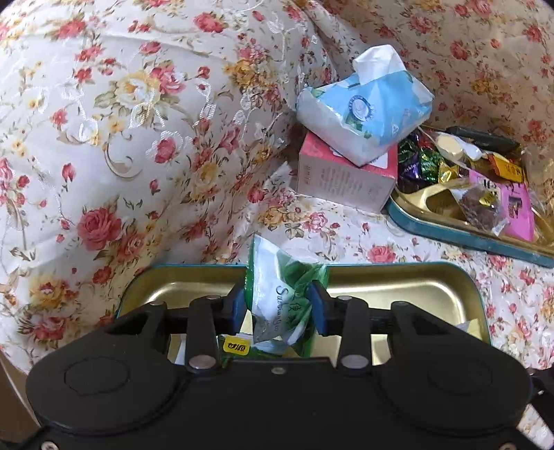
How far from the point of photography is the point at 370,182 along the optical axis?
0.785ft

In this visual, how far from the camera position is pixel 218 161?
0.19 metres

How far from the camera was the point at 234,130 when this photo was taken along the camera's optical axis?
19.3 centimetres

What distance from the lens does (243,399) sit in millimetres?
48

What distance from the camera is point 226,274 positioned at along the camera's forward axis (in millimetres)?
208

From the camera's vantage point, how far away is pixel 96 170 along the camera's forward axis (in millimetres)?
115

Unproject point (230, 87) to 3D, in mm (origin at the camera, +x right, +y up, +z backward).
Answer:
(-37, 104, -173)

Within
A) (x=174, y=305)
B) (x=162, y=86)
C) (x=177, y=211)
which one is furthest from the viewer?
(x=174, y=305)

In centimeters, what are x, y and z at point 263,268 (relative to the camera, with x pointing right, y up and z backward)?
(-0.9, -2.3, -13.7)

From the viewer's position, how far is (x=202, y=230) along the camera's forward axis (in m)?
0.23

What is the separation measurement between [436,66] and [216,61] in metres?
0.29

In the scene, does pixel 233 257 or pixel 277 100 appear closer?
pixel 277 100

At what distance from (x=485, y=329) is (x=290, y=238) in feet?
0.68

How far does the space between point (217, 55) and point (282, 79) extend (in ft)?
0.27

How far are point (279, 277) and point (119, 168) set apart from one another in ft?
0.36

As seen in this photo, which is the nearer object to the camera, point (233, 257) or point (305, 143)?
point (305, 143)

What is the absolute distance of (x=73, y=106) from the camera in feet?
0.34

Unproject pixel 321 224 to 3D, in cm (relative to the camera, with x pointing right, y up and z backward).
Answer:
(4.3, 0.1, -26.4)

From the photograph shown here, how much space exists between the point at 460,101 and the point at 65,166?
0.45 metres

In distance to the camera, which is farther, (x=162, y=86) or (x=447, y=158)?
(x=447, y=158)

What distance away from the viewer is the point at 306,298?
0.447ft

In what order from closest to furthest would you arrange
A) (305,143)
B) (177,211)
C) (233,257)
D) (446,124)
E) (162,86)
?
(162,86) < (177,211) < (305,143) < (233,257) < (446,124)

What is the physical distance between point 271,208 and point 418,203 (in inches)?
6.18
